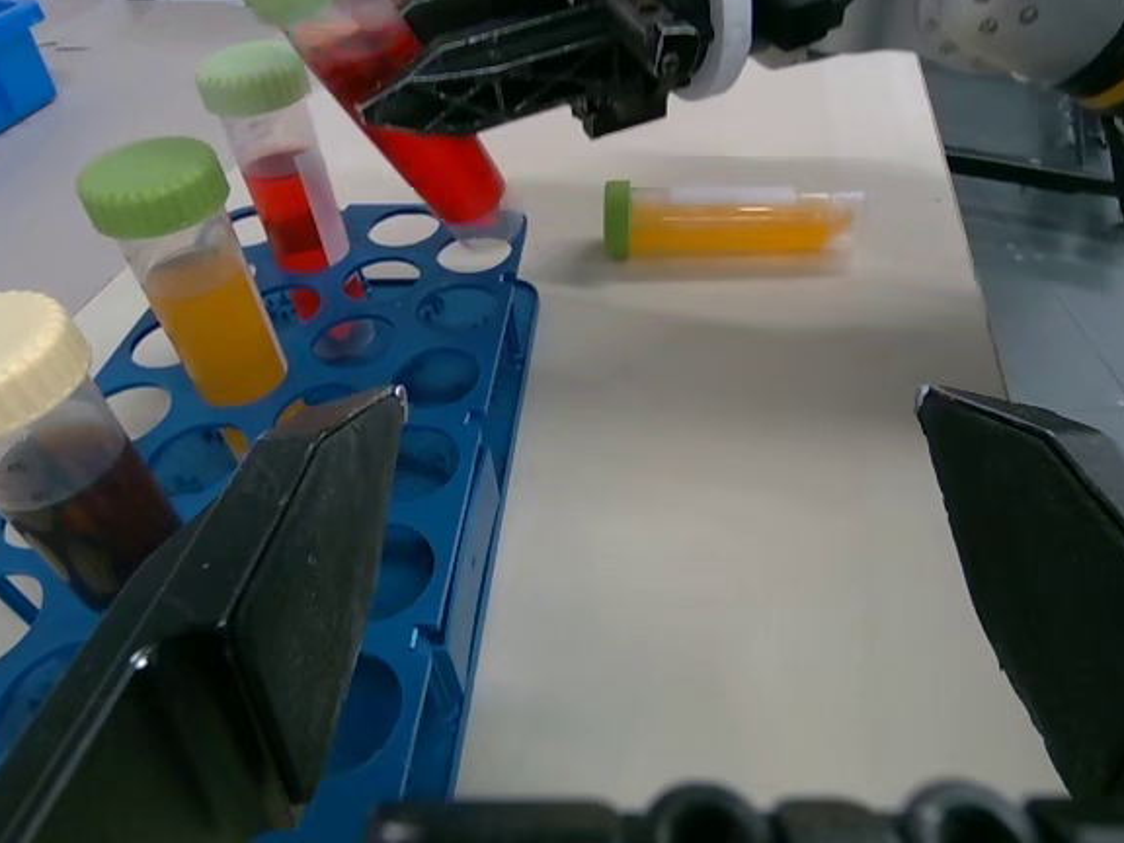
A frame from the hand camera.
Question: If this photo were mirrored by mistake, on which side of the yellow tube at pixel (726,223) would the green-capped red tube at pixel (270,160) appear, left or right?
Answer: right

Question: If you subtract the horizontal image position of the green-capped red tube at pixel (270,160) from that of the yellow tube at pixel (726,223), measured from the left edge, is the result positive?
Answer: yes

